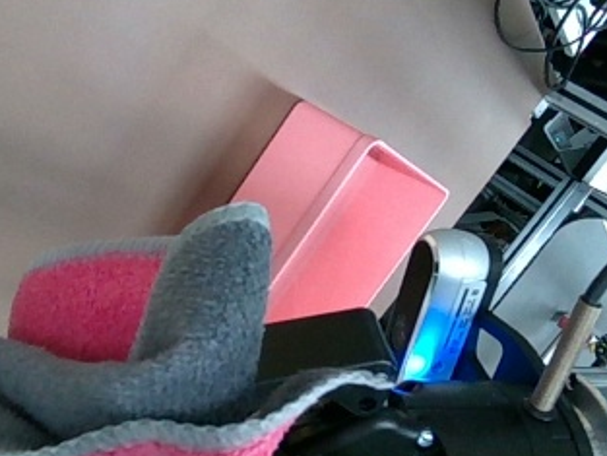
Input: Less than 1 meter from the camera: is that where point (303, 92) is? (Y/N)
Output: Y
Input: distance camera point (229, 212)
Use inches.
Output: Roughly 6.9 inches.
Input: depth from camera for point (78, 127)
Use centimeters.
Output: That's 59.2 centimeters.
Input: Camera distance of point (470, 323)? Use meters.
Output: 0.301 meters, roughly.
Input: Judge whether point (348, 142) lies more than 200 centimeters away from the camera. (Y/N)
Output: N
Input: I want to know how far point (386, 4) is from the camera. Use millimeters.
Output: Approximately 818 millimeters.
